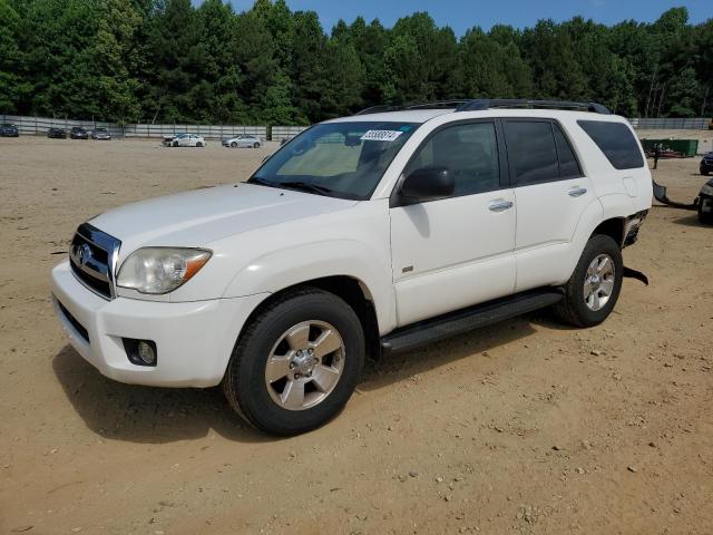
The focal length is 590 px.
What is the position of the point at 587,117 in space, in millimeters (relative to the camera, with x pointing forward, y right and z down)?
(5051, 1970, -1277)

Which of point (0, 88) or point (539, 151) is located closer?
point (539, 151)

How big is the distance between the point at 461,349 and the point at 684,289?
3.28m

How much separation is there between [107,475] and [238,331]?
1.00m

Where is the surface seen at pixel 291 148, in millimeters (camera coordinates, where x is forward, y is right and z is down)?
(4711, -518, -943)

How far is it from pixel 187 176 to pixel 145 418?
16.8 meters

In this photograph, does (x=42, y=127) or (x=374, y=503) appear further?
(x=42, y=127)

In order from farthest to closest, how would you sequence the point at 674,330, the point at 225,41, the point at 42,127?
1. the point at 225,41
2. the point at 42,127
3. the point at 674,330

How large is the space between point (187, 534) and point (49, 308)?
3.50 m

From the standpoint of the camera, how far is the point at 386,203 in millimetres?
3566

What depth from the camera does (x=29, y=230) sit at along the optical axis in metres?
8.92

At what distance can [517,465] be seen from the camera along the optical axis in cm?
313

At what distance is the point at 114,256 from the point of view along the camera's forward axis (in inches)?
122

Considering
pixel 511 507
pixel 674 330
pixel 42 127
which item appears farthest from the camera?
pixel 42 127

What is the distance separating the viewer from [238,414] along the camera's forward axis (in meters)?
3.23

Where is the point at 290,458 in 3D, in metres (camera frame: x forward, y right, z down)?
(3.19, -0.36, 1.03)

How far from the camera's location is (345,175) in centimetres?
384

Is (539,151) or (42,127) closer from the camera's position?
(539,151)

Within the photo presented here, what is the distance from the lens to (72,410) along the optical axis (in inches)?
143

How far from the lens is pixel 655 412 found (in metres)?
3.68

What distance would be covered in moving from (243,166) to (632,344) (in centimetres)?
2305

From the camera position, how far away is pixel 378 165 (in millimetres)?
3754

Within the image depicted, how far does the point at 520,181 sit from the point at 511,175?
10 cm
